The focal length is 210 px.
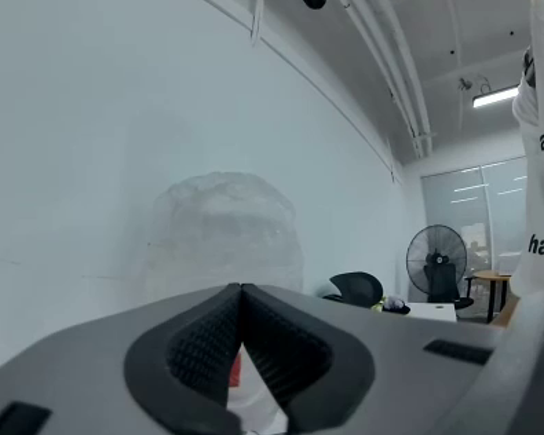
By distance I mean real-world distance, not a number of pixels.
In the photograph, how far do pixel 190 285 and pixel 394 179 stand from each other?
10.453 ft

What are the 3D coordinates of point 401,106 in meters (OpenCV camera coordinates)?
(1.514, -1.184, 2.010)

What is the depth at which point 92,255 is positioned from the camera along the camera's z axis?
0.297m

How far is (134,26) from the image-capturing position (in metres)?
0.324

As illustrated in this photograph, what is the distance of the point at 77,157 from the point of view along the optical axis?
27.4cm

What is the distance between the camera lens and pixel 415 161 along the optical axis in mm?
3622

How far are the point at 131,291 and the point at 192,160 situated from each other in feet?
1.067

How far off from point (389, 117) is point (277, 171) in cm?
300.2

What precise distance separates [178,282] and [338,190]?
1036 millimetres

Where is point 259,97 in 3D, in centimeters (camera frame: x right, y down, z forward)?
(-3.5, -43.9, 68.0)

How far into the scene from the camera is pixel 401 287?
2.736 metres

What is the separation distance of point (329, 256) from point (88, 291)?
0.924m

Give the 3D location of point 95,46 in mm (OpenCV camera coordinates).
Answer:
(-387, -378, 263)

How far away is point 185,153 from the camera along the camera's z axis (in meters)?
0.454

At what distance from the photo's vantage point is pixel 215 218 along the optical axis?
0.826ft

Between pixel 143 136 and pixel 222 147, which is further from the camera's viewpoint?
pixel 222 147

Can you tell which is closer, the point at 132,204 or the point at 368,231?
the point at 132,204

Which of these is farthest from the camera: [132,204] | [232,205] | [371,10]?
[371,10]

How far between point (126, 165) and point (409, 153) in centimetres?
459.5

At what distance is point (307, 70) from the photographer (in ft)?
3.321

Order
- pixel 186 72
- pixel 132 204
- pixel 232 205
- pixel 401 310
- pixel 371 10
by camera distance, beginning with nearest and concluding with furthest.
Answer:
pixel 232 205 < pixel 132 204 < pixel 186 72 < pixel 371 10 < pixel 401 310

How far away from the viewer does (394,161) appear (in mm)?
3025
